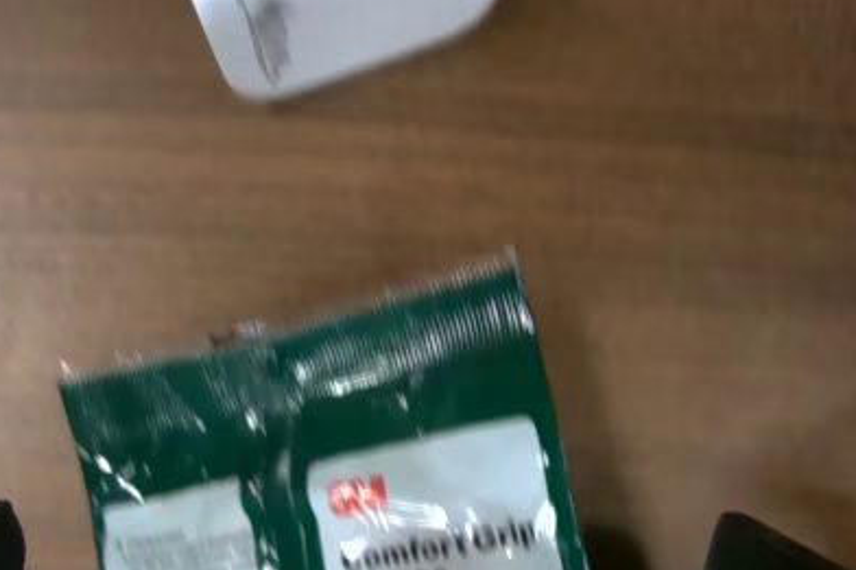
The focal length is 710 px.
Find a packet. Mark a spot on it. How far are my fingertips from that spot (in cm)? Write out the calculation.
Where the fingertips would meet: at (363, 546), depth ≈ 9.5 cm
Packet: at (324, 461), depth ≈ 18.5 cm
Ahead = object depth - fingertip depth = 18.5 - 9.5 = 9.0 cm
Right of the fingertips ≈ -1.0 cm
Down from the fingertips ≈ 1.1 cm
Straight-line distance = sqrt(ahead^2 + right^2 + down^2) = sqrt(9.0^2 + (-1.0)^2 + 1.1^2) = 9.1 cm
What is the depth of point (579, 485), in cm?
21.4
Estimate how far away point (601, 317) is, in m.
0.222
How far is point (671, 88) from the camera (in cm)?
23.4
